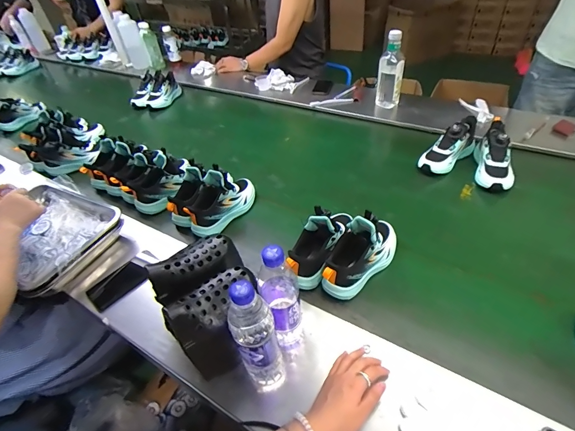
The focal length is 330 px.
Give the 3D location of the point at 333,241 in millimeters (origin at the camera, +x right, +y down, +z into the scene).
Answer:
(94, 53, 676)

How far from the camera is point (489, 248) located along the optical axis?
765 millimetres

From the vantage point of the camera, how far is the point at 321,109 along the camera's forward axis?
1315 mm

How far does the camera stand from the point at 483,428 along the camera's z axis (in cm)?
48.1

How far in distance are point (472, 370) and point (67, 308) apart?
87.7 cm

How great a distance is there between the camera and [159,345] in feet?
1.972

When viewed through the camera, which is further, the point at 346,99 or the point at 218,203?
the point at 346,99

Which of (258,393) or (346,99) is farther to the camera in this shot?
(346,99)

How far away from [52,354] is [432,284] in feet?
2.788

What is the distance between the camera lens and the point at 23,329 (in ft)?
2.390

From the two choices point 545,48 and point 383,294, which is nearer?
point 383,294

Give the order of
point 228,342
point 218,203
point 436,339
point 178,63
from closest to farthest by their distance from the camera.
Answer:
point 228,342, point 436,339, point 218,203, point 178,63

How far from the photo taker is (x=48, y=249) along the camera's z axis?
76.9cm

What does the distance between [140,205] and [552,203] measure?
112.1 cm

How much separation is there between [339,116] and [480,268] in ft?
2.752

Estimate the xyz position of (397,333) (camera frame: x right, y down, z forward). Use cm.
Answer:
(20.7, 22.1, 61.4)

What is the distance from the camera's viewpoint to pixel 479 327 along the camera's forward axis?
58.8cm

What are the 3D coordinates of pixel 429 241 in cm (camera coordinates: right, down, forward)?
(32.9, 6.0, 76.5)

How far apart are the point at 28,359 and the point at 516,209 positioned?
1230 millimetres

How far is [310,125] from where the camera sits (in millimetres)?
1342

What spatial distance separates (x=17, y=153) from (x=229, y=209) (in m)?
0.820

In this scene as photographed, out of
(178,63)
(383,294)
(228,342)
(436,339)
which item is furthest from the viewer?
(178,63)

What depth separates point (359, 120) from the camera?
4.321 feet
